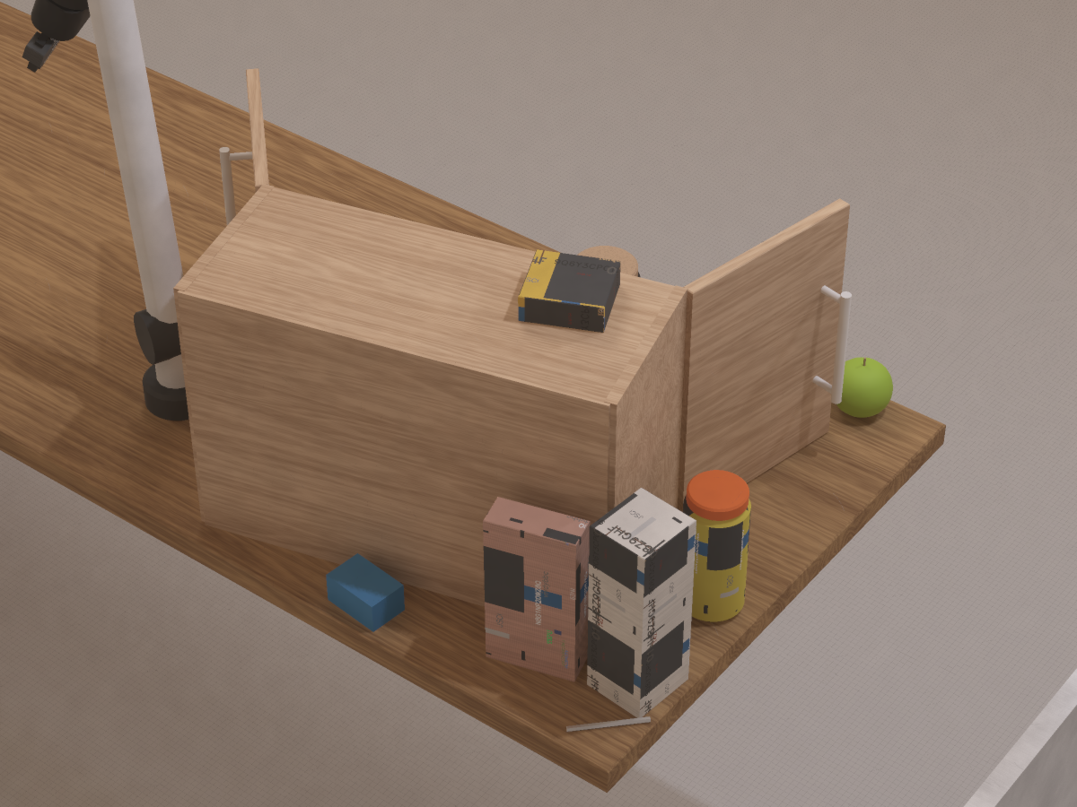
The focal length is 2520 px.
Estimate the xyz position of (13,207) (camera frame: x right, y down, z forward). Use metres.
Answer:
(-0.621, -0.232, 2.989)

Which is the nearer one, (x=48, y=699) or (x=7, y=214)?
(x=7, y=214)

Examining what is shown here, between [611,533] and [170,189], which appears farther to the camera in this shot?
[170,189]

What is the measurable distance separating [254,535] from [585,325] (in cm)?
44.8

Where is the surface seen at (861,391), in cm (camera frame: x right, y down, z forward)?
(33.9, -1.3, 265.1)

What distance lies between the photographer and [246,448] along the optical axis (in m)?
2.470

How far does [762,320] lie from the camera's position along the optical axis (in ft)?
8.121

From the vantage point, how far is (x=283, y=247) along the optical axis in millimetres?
2426

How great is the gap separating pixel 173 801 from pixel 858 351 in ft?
4.553

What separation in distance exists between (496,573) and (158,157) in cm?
56.8

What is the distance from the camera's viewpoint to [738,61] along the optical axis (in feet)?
15.655

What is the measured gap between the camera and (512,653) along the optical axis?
7.885 ft

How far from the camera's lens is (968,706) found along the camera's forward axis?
350.3 centimetres

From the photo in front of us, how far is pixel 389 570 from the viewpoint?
2497 mm

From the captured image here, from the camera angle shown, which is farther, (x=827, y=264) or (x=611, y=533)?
(x=827, y=264)

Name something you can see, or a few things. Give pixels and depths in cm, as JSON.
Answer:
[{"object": "block", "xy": [365, 592], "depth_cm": 244.2}]

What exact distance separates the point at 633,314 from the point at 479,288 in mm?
149

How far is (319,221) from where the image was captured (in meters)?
2.460
